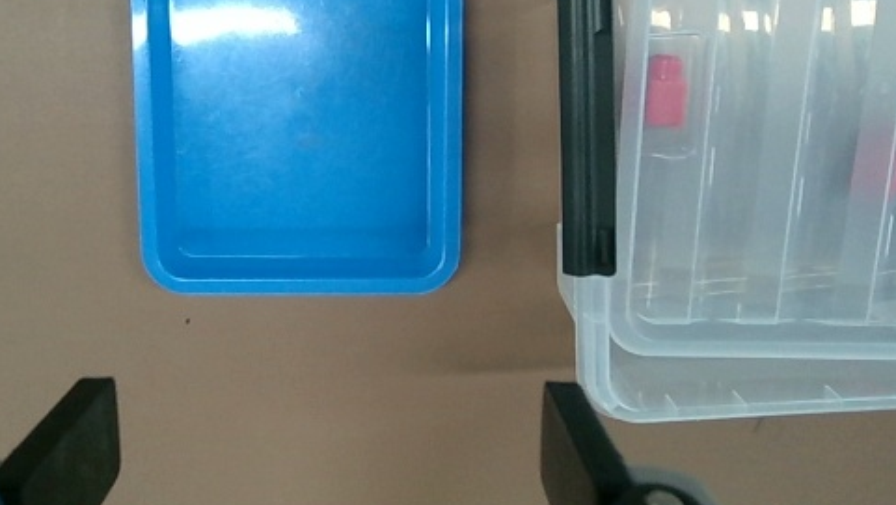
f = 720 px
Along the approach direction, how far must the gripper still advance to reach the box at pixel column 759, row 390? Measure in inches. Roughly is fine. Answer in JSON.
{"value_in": 12}
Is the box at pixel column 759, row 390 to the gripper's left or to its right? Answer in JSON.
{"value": "right"}
